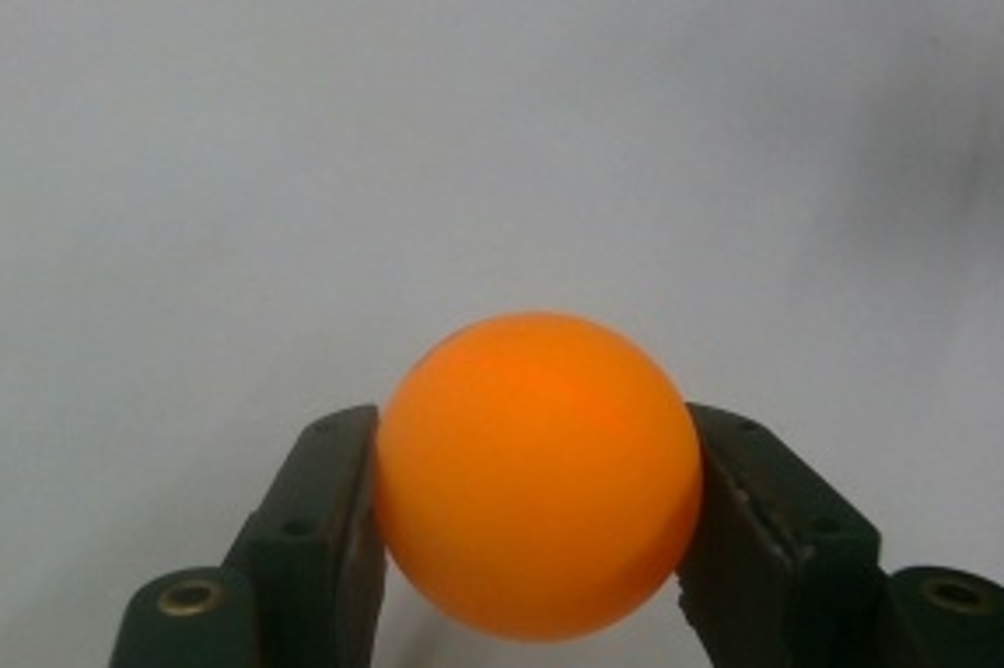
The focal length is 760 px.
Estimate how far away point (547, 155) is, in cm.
21.7
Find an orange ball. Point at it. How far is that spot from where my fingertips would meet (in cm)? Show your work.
Where the fingertips would meet: at (519, 470), depth: about 11.4 cm
Orange ball: at (540, 449), depth: about 6.8 cm
Forward = object depth - fingertip depth = 6.8 - 11.4 = -4.6 cm
Right of the fingertips: about -0.2 cm
Down from the fingertips: about -0.5 cm
Total distance = sqrt(forward^2 + right^2 + down^2) = sqrt((-4.6)^2 + (-0.2)^2 + (-0.5)^2) = 4.6 cm
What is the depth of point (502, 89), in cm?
22.9
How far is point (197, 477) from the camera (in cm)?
15.0
